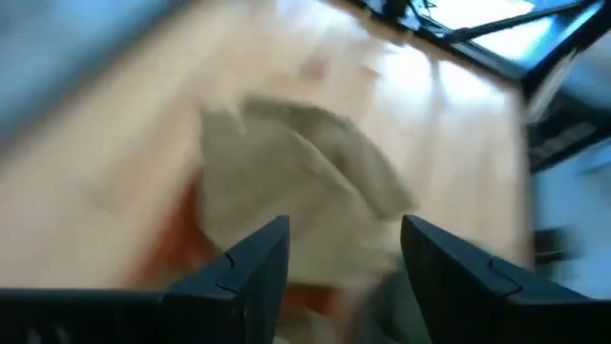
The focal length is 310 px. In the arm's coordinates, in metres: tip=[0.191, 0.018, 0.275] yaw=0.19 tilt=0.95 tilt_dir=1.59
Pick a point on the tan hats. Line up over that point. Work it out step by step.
Tan hats: pixel (297, 182)
Where the gripper would land: (255, 331)
Error right in the image: about 0.013 m
Error up in the image: about 0.102 m
Image right, in the arm's axes = (cos(yaw), sin(yaw)) = (cos(0.19), sin(0.19)) = (0.982, 0.189)
Image up, in the arm's axes = (-sin(yaw), cos(yaw)) = (-0.189, 0.982)
Move = error right * image right + error up * image up = 0.013 * (0.982, 0.189) + 0.102 * (-0.189, 0.982) = (-0.007, 0.103) m
Goal = tip + move = (0.191, 0.018) + (-0.007, 0.103) = (0.184, 0.121) m
Length of the move = sqrt((-0.007)^2 + 0.103^2) = 0.103 m
Lined up already (within 0.02 m)? 0.103 >= 0.02, so no
